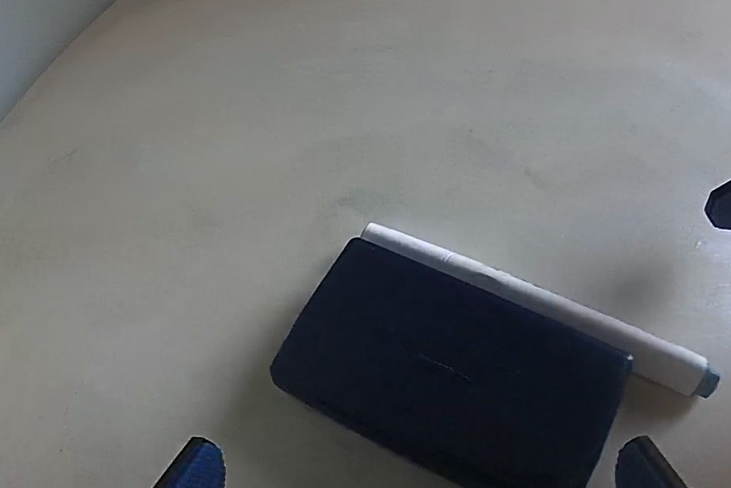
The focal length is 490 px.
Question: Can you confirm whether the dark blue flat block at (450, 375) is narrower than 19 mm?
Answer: no

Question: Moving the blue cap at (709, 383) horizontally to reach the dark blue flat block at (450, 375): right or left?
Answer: left

